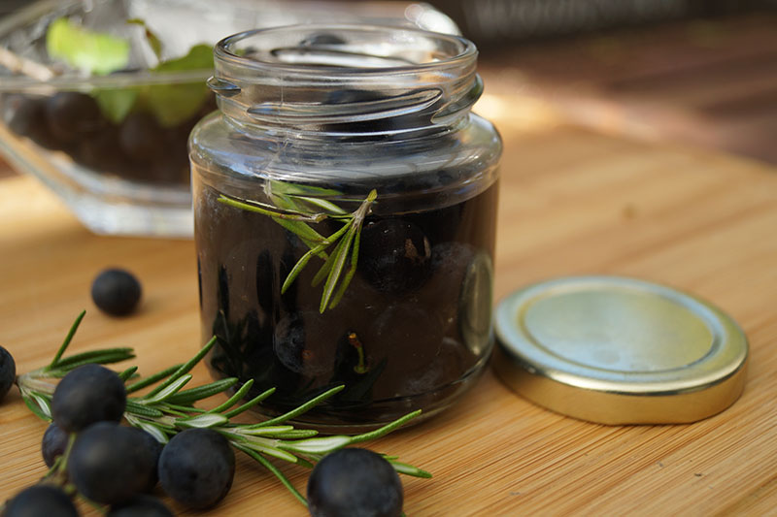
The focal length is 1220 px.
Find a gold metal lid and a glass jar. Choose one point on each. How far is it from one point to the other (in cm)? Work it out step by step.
Gold metal lid: at (620, 350), depth ≈ 25.7 cm
Glass jar: at (347, 220), depth ≈ 21.5 cm
Difference in the image plane ≈ 6.2 cm
Depth difference = 25.7 − 21.5 = 4.2 cm
Distance = √(difference in the image plane² + depth difference²) = √(6.2² + 4.2²) = 7.5 cm
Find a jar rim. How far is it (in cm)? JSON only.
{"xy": [346, 72], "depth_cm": 21.8}
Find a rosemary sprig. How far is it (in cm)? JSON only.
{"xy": [183, 411], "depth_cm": 23.0}
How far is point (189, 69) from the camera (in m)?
0.307
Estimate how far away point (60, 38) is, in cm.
33.1
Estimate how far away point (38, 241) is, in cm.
33.5
